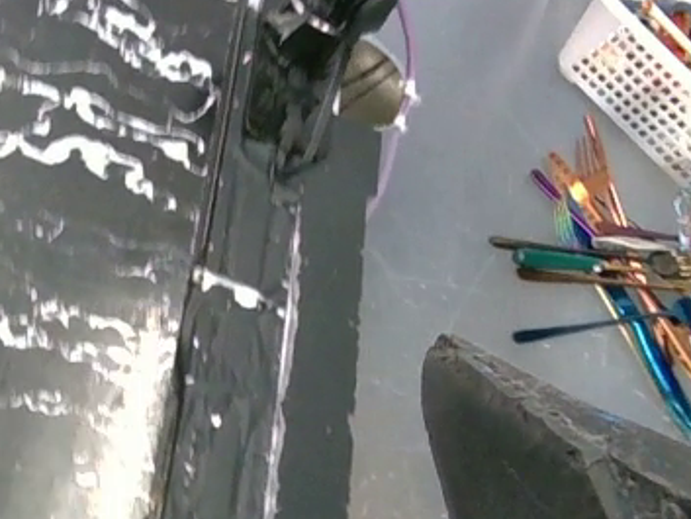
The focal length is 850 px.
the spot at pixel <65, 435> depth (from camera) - 48.1 centimetres.
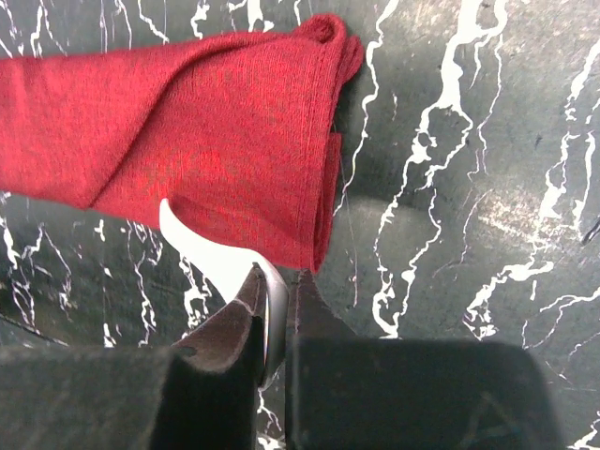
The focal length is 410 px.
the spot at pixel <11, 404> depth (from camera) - 3.1 centimetres.
